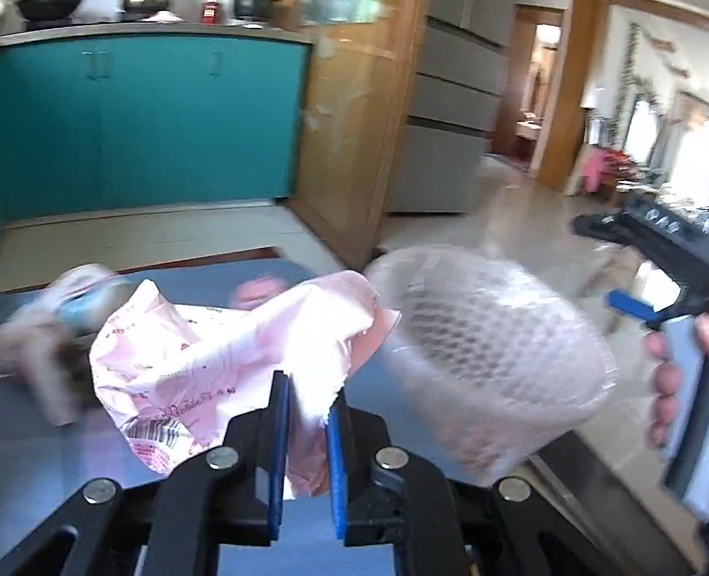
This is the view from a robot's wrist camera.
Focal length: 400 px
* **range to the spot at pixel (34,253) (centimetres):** 107
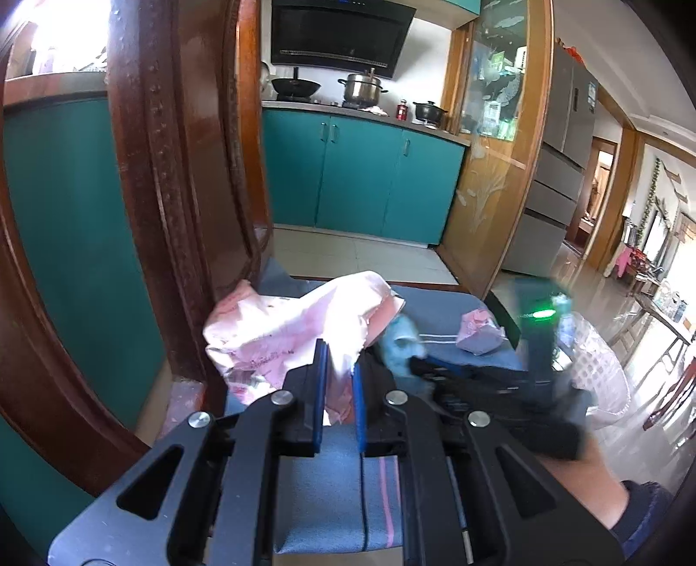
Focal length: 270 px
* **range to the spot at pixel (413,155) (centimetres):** 142
